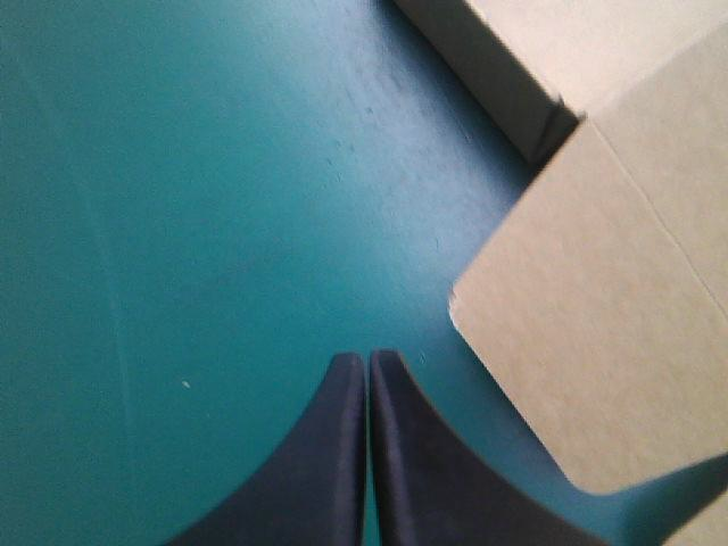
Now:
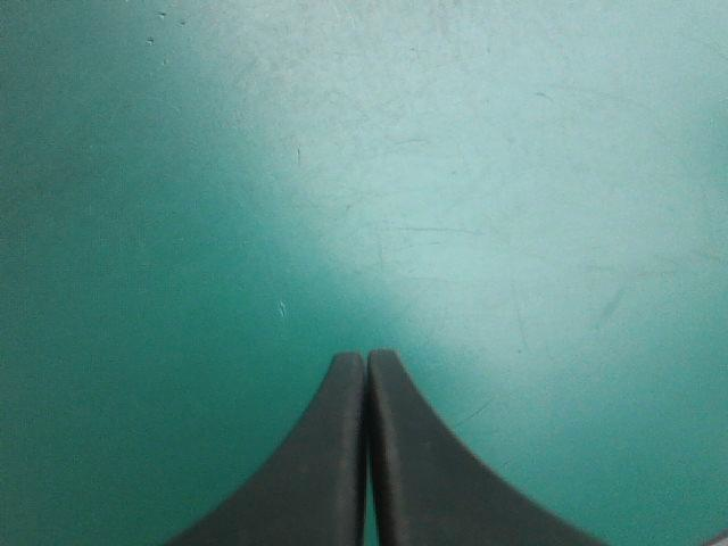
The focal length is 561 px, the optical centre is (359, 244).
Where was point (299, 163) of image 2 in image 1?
[436, 244]
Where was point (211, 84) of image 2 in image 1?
[370, 186]
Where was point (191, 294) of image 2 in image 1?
[355, 342]
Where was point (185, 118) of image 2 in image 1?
[351, 211]
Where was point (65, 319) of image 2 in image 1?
[267, 357]
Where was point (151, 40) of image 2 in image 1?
[327, 154]
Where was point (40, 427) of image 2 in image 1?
[249, 435]
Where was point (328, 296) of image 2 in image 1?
[458, 347]
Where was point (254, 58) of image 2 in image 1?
[402, 166]
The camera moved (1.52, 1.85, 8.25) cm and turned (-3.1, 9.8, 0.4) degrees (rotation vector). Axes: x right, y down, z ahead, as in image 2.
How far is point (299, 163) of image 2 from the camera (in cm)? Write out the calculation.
Same point in image 1: (436, 244)
Lens distortion: small
Without the rotation = (436, 244) rotated by (3.1, -9.8, -0.4) degrees = (339, 213)
Parallax in y = 213 - 163 = 50 px
Pixels from centre = 213 - 244 = -31 px
Depth = (focal length · move down - pixels from centre · move ahead) / parallax = (561 · 1.85 - (-31) · 8.25) / 50 = (1037.85 - (-255.75)) / 50 = 1293.6 / 50 = 25.9 cm
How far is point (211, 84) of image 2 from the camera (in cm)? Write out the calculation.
Same point in image 1: (370, 186)
Lens distortion: small
Without the rotation = (370, 186) rotated by (3.1, -9.8, -0.4) degrees = (273, 154)
Parallax in y = 154 - 84 = 70 px
Pixels from centre = 154 - 244 = -90 px
Depth = (focal length · move down - pixels from centre · move ahead) / parallax = (561 · 1.85 - (-90) · 8.25) / 70 = (1037.85 - (-742.5)) / 70 = 1780.35 / 70 = 25.4 cm
